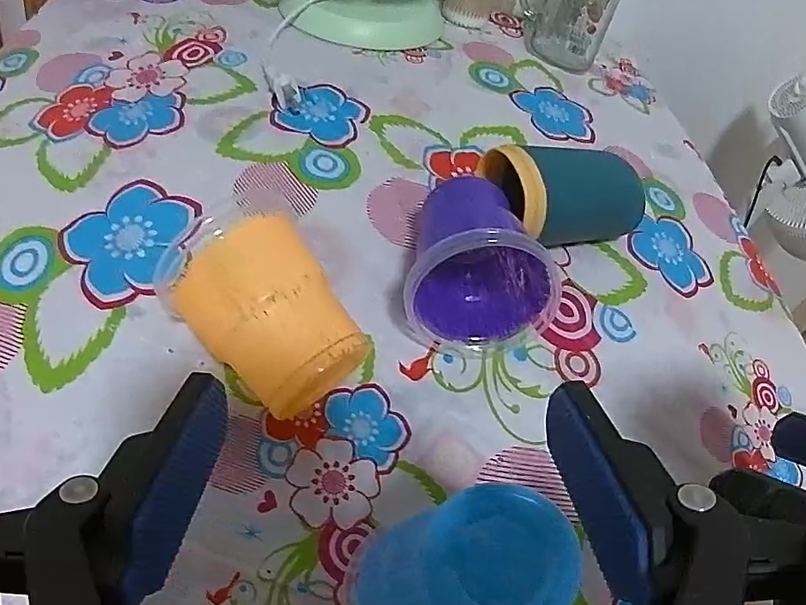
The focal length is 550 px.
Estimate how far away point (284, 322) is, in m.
0.211
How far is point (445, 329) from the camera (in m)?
0.285
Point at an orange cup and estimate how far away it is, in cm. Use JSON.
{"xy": [250, 290], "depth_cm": 21.2}
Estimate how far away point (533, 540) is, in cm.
14.3
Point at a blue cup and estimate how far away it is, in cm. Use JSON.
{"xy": [472, 577], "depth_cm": 13.4}
